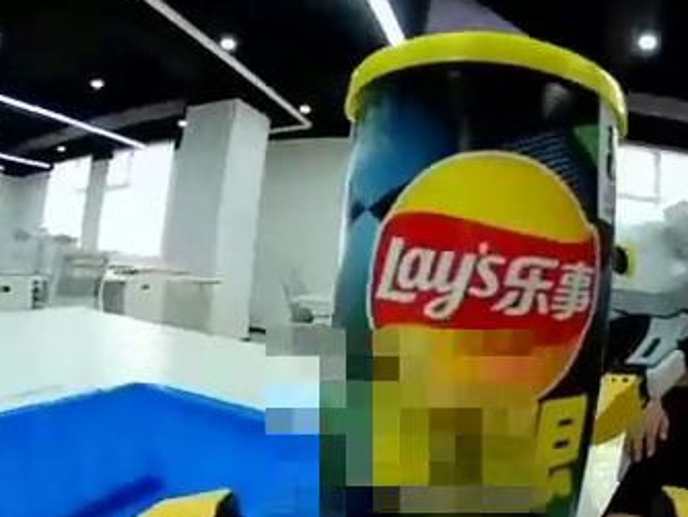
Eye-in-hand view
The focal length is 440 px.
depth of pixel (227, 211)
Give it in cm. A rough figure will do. Roughly 409 centimeters.
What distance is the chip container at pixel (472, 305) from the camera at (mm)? Looks like 72 millimeters.
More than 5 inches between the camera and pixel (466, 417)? No
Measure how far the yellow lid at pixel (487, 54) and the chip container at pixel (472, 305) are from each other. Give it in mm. My estimate is 48 millimeters.
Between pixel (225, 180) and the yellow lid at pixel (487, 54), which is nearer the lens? It's the yellow lid at pixel (487, 54).
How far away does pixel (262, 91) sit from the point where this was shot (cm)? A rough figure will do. 426 centimeters or so.
